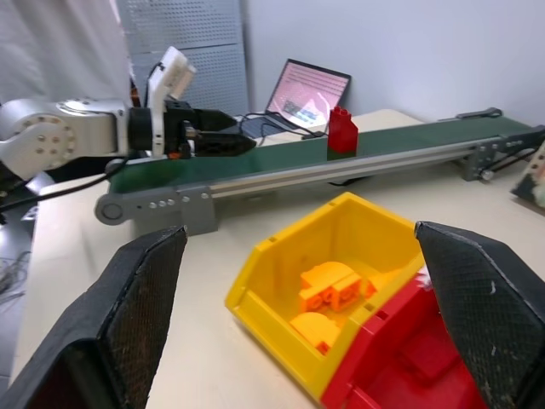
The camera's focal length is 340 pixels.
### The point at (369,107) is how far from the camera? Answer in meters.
0.946 m.

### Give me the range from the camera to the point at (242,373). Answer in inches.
11.1 in.

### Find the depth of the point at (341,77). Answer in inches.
39.8 in.

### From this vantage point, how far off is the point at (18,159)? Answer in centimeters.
31.3 cm.

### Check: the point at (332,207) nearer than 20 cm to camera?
No.

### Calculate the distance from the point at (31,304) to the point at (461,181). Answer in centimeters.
62.4 cm.

